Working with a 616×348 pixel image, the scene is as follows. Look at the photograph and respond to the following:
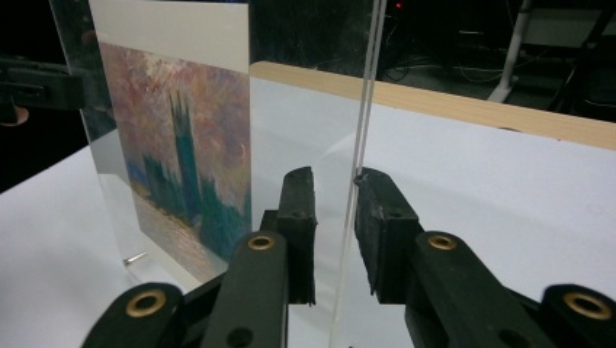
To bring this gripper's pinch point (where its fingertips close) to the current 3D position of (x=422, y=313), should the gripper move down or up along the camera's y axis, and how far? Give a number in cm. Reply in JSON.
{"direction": "down", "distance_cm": 2.5}

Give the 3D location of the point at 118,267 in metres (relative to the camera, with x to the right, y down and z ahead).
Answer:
(-0.199, 0.099, 0.330)

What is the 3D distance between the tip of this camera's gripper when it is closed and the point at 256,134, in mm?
34

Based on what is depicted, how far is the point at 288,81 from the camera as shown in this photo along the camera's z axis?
0.093m

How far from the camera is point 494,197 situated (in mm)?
316

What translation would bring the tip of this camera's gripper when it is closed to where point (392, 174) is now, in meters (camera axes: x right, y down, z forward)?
(0.090, -0.005, 0.253)

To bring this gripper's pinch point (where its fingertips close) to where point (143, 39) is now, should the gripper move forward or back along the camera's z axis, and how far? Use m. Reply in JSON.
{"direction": "forward", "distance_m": 0.043}

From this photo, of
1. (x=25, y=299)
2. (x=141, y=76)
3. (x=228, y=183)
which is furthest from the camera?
(x=25, y=299)

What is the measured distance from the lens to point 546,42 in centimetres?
139.5

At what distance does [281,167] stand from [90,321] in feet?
0.973

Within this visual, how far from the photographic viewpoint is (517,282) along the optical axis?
252 millimetres

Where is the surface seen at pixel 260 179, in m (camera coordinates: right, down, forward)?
(-0.017, 0.002, 0.118)

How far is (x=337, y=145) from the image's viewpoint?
0.090m

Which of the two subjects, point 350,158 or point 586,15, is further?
point 586,15

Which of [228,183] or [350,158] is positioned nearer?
[350,158]

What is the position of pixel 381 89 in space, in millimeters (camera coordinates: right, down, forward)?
(129, -148, 553)

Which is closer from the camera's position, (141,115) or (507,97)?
(141,115)

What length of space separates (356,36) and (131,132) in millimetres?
165

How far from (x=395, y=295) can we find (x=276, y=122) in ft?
0.197

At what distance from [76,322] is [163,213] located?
0.615ft

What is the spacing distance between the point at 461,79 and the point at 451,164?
163.1 cm

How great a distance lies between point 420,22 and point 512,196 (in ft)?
6.003

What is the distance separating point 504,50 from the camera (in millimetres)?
1784

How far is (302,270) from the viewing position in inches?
2.97

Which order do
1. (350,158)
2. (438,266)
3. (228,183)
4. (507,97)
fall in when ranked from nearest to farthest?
(438,266), (350,158), (228,183), (507,97)

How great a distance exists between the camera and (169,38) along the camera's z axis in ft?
0.447

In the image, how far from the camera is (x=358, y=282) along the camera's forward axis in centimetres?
27.5
